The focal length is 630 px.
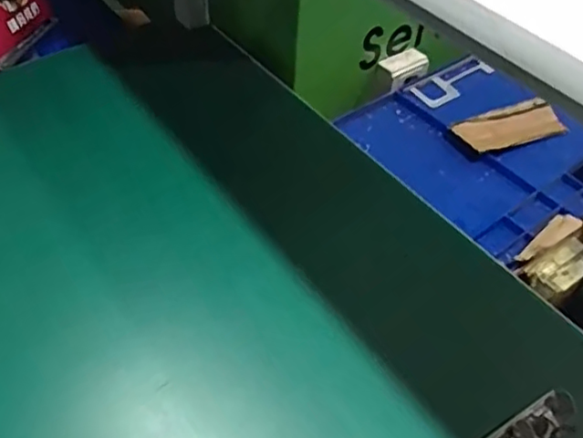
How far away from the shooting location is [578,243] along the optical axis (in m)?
0.686

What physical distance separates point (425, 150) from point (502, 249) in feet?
0.620

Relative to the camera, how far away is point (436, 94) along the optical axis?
0.964 meters

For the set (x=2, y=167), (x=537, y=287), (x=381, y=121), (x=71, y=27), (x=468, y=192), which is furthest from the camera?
(x=71, y=27)

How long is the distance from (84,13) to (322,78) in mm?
419

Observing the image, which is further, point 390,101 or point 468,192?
point 390,101

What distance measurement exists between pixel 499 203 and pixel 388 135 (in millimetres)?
181

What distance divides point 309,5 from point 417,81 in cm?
23.8

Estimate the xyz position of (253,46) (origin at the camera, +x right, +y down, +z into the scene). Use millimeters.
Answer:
(-58, -262, 952)

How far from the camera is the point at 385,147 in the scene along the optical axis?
872 millimetres

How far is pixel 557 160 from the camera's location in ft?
2.883

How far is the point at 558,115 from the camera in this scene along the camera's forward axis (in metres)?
0.926

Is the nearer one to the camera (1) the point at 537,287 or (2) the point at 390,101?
(1) the point at 537,287

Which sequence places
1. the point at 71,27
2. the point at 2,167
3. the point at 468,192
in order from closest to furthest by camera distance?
the point at 2,167
the point at 468,192
the point at 71,27

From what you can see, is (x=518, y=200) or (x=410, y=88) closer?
(x=518, y=200)

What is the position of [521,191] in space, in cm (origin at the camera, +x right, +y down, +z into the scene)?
(29.8, -3.6, 81.7)

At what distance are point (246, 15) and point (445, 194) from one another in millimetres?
392

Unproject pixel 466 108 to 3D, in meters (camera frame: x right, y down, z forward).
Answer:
(0.261, -0.165, 0.936)

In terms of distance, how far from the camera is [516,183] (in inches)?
32.47

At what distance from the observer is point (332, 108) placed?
1026 millimetres

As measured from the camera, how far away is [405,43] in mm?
1020

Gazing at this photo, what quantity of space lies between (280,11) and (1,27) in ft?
1.281

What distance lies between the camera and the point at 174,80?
33.01 inches
